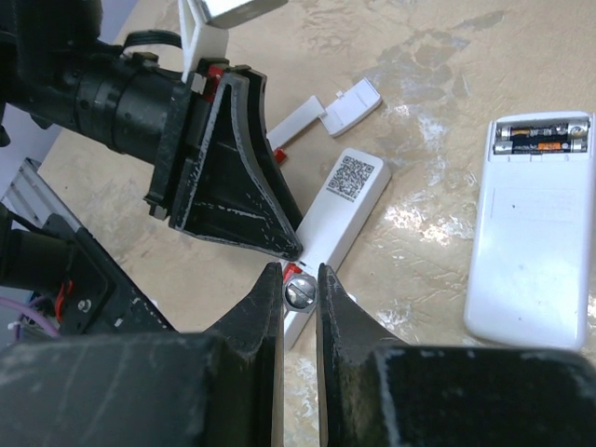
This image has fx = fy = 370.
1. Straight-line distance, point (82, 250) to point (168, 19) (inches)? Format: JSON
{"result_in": 13.4}
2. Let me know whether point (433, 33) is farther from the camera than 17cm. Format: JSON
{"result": true}
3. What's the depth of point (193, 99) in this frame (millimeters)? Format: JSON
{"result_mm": 197}
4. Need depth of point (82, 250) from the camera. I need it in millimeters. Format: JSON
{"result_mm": 419}
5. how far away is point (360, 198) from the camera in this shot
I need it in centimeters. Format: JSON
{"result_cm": 24.4}
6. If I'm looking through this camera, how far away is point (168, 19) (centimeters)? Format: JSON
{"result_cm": 51.2}
